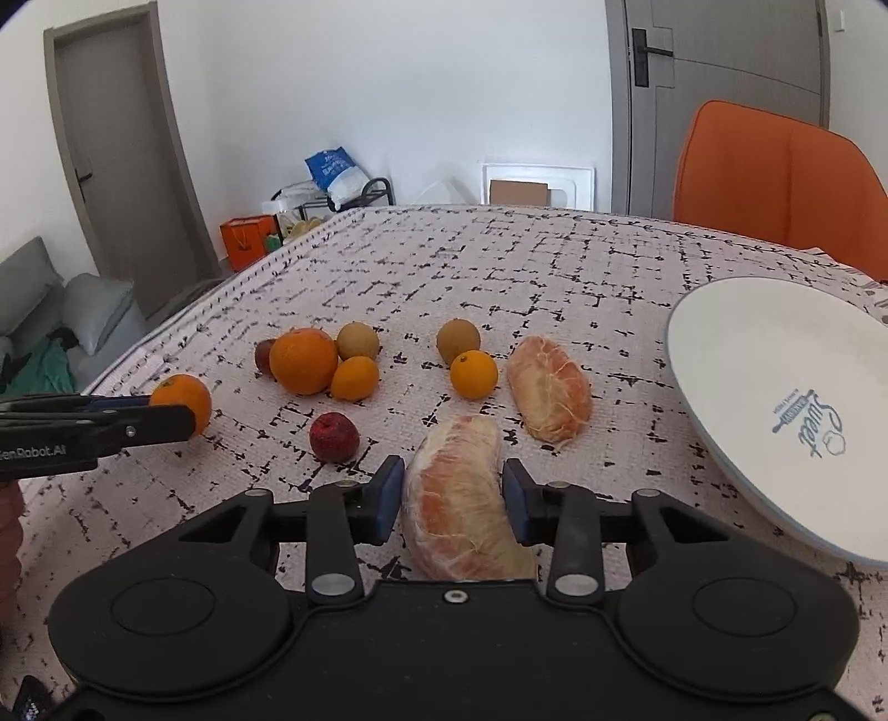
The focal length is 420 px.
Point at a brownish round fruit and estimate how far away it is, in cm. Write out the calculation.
Pixel: (458, 336)
Opposite edges: (438, 350), (476, 327)
Apparent size = √((476 − 438)² + (350 − 327)²) = 44 px
Real size ≈ 2.5 cm
Depth = focal length × real size ÷ apparent size = 420 × 2.5 ÷ 44 = 23.9 cm
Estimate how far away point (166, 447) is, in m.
0.206
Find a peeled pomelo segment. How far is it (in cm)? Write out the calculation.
Pixel: (550, 389)
Opposite edges: (515, 401), (584, 374)
Apparent size = √((584 − 515)² + (401 − 374)²) = 74 px
Real size ≈ 3.7 cm
Depth = focal length × real size ÷ apparent size = 420 × 3.7 ÷ 74 = 21.0 cm
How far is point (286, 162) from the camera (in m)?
1.939
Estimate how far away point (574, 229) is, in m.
0.389
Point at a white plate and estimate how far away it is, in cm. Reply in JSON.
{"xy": [781, 369], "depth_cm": 19.3}
